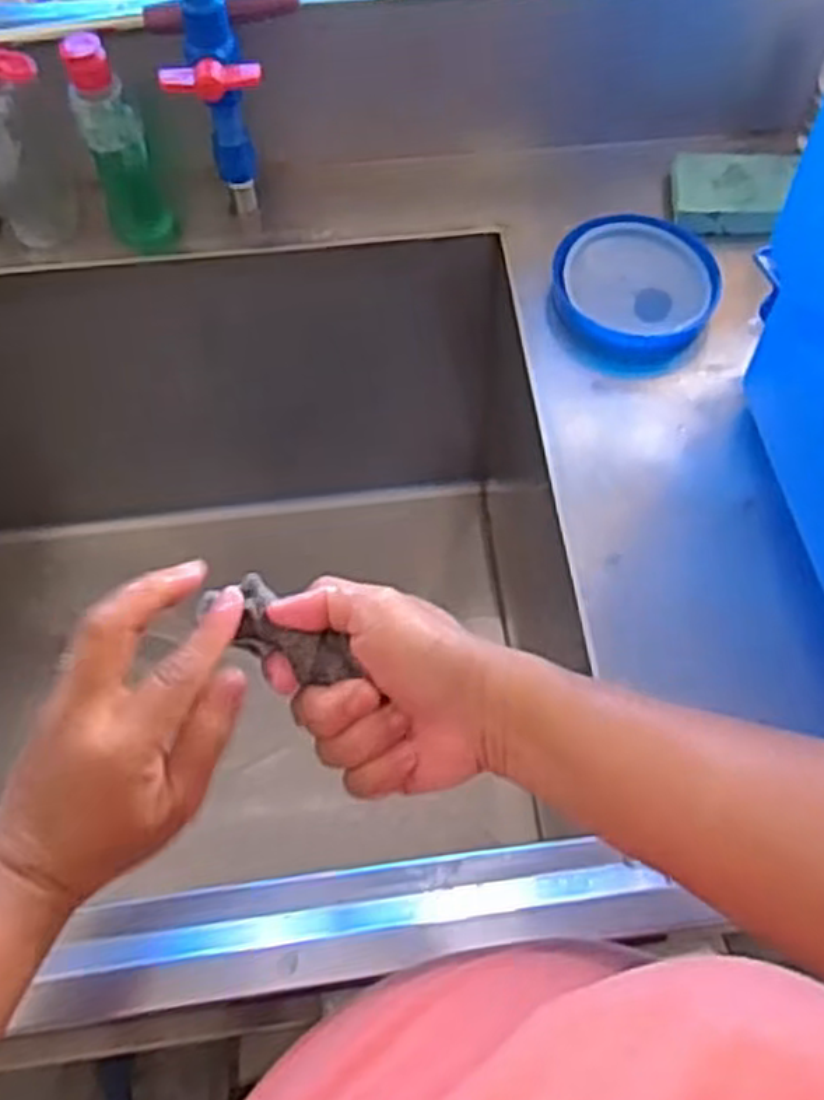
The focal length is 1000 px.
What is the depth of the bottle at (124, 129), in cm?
73.4
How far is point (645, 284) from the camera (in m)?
0.740
